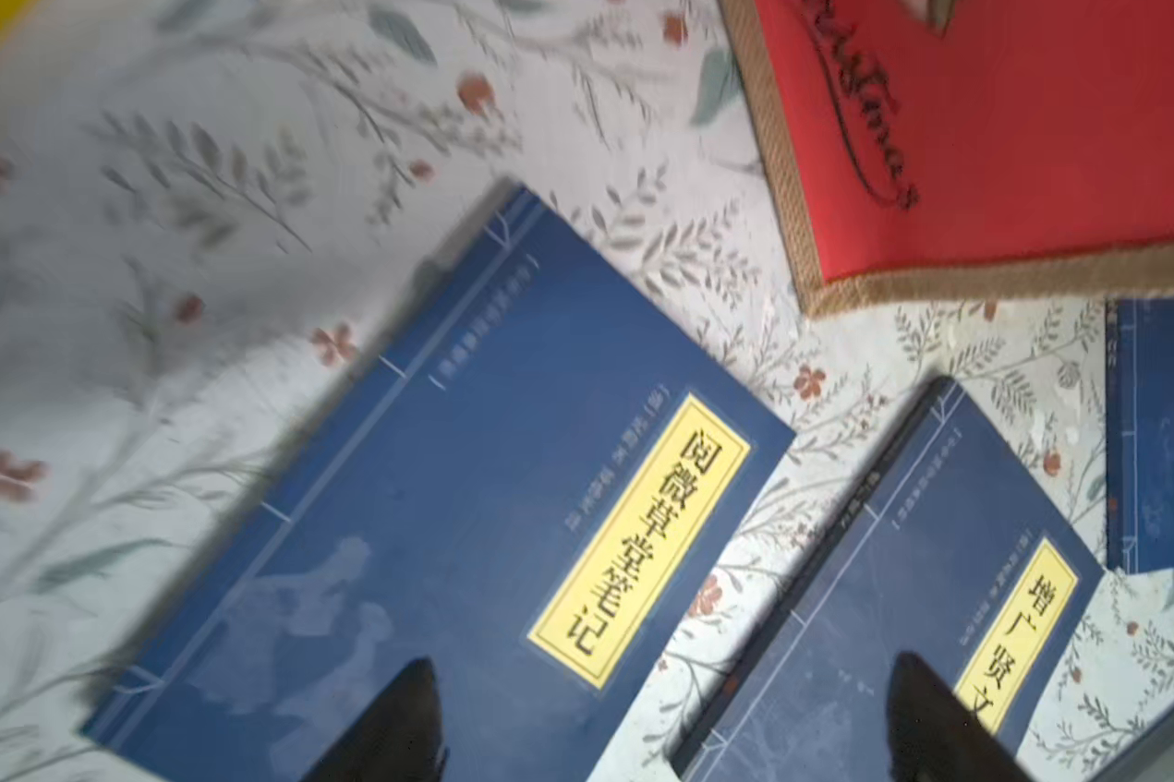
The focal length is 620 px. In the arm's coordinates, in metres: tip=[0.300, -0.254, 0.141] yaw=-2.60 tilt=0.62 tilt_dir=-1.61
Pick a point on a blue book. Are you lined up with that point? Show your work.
Blue book: at (496, 525)
Where the gripper would land if lowered straight down: (528, 514)
Error right in the picture: about -0.010 m
Error up in the picture: about -0.002 m
Picture right, in the arm's axes = (cos(yaw), sin(yaw)) = (cos(-2.60), sin(-2.60)) = (-0.857, -0.516)
Picture up, in the arm's axes = (-sin(yaw), cos(yaw)) = (0.516, -0.857)
Move = error right * picture right + error up * picture up = -0.010 * (-0.857, -0.516) + (-0.002) * (0.516, -0.857) = (0.008, 0.007) m
Goal = tip + move = (0.300, -0.254) + (0.008, 0.007) = (0.308, -0.247) m
Length of the move = sqrt(0.008^2 + 0.007^2) = 0.011 m
Lined up (within 0.02 m)? 0.011 < 0.02, so yes
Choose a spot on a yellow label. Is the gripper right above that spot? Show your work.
Yellow label: at (607, 595)
Where the gripper would land if lowered straight down: (528, 514)
Error right in the picture: about 0.027 m
Error up in the picture: about -0.028 m
Picture right, in the arm's axes = (cos(yaw), sin(yaw)) = (cos(-2.60), sin(-2.60)) = (-0.857, -0.516)
Picture up, in the arm's axes = (-sin(yaw), cos(yaw)) = (0.516, -0.857)
Move = error right * picture right + error up * picture up = 0.027 * (-0.857, -0.516) + (-0.028) * (0.516, -0.857) = (-0.038, 0.010) m
Goal = tip + move = (0.300, -0.254) + (-0.038, 0.010) = (0.262, -0.244) m
Length of the move = sqrt((-0.038)^2 + 0.010^2) = 0.039 m
Lined up (within 0.02 m)? 0.039 >= 0.02, so no
